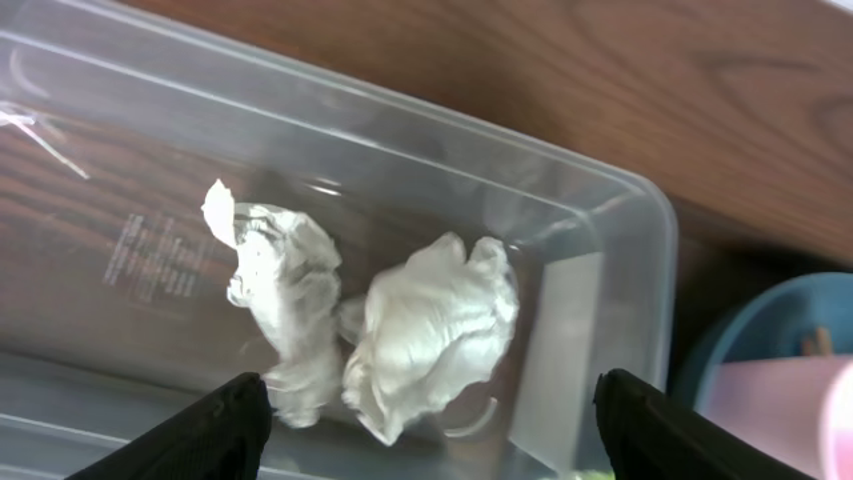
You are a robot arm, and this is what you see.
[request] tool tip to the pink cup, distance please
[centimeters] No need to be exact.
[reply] Approximately 17 cm.
